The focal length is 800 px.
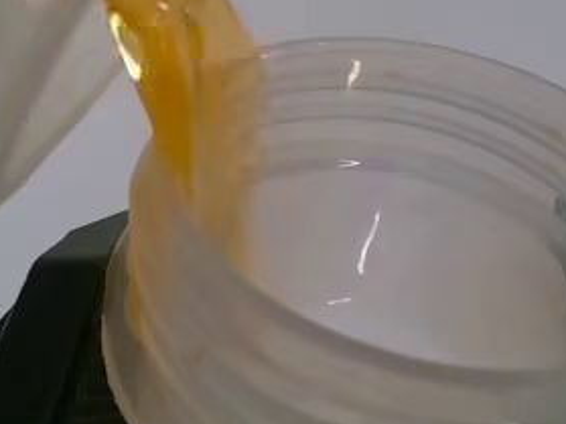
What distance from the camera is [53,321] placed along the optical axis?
7.0cm

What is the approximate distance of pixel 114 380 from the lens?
71mm

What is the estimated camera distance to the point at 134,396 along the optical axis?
0.071m

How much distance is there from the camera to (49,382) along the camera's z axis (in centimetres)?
6.5
